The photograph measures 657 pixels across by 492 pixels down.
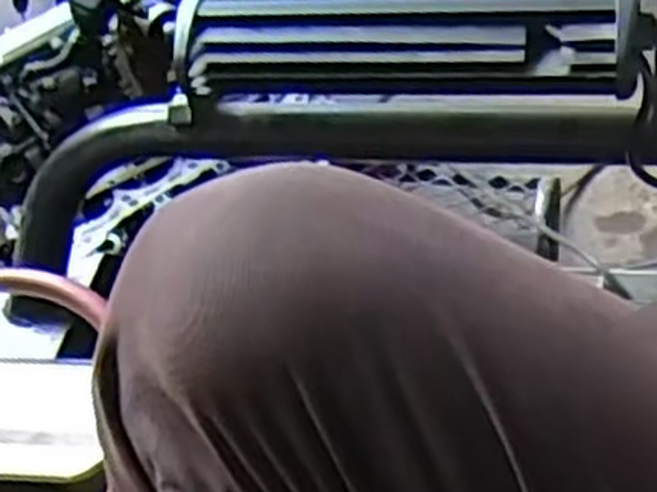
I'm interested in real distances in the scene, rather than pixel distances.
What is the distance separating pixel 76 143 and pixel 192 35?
194 mm

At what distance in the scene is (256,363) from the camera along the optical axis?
0.990 ft

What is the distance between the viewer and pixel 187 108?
876mm

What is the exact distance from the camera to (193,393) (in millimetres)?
310

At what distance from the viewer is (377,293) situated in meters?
0.305

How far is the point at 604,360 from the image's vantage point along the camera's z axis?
1.075ft

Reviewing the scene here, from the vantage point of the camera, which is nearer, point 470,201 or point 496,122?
point 496,122

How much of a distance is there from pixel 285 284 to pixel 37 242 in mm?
696

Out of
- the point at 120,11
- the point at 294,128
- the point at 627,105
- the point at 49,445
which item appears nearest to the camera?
the point at 49,445

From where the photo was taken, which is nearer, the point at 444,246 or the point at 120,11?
the point at 444,246

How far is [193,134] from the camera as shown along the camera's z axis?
0.878 metres

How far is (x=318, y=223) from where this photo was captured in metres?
0.317

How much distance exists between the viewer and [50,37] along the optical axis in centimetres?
142.6

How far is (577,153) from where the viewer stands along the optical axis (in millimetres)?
795

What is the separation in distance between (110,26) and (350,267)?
1155 mm

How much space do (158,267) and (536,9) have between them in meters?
0.469

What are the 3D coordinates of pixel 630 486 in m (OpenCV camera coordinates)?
(0.097, 0.078, 0.328)

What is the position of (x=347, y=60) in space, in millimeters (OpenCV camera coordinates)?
(14, -135, 741)

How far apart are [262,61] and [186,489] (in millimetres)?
480

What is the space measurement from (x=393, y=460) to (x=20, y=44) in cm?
125.3

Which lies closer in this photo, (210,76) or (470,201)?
(210,76)

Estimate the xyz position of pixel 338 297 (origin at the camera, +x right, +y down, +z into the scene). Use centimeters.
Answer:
(0.3, 1.5, 30.3)

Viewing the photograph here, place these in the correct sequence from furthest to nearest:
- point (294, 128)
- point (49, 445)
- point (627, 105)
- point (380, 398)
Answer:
point (294, 128) > point (627, 105) > point (49, 445) > point (380, 398)
